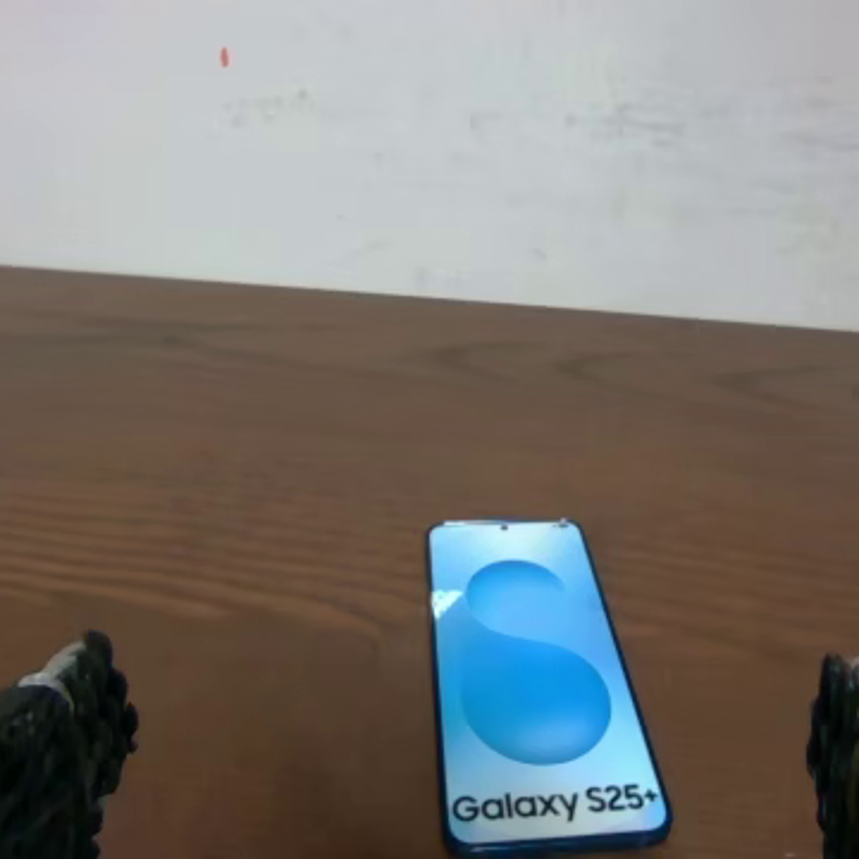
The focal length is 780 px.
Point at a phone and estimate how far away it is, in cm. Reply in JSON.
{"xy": [552, 786], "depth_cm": 25.7}
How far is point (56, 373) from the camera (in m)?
0.484
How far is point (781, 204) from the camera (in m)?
0.563
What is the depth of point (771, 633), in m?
0.334
